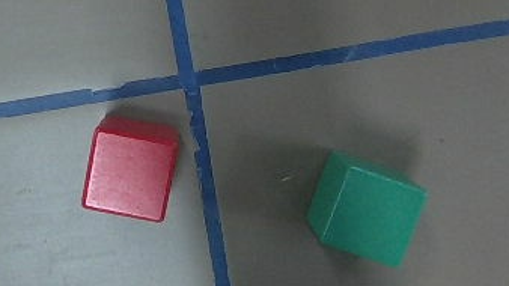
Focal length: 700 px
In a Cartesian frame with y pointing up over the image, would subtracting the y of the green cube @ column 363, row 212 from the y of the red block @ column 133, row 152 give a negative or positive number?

Positive

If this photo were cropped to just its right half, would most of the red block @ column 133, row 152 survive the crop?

No

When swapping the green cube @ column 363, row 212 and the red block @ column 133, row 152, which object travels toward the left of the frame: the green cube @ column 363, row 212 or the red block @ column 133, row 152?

The green cube

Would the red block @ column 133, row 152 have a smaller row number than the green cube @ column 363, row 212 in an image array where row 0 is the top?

Yes

